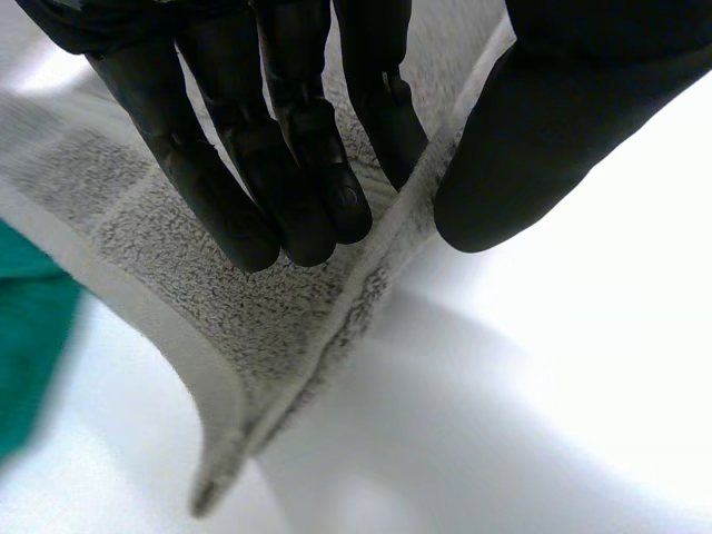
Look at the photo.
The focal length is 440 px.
how far away is pixel (641, 151) from the camera in this shot
No need to be exact.
about 23 centimeters
Find the distance between pixel (630, 511) and the camera. No need to be exact.
about 17 centimeters
Pixel (401, 496) vs pixel (170, 368), which is nearer the lens?
pixel (401, 496)
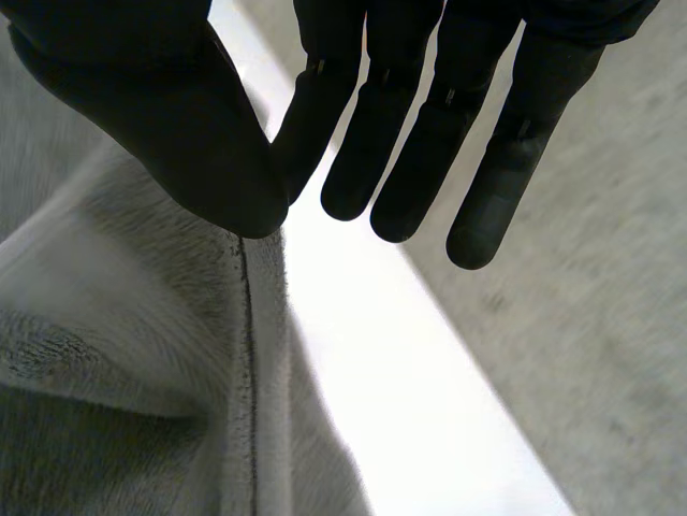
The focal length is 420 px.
how far away is pixel (613, 145) from the camera in this shot
No need to be exact.
about 51 centimeters
Find the distance between pixel (377, 472) and the camera. No need to be exact.
about 32 centimeters
Pixel (584, 135) vs pixel (252, 53), which is nearer the lens?
pixel (584, 135)
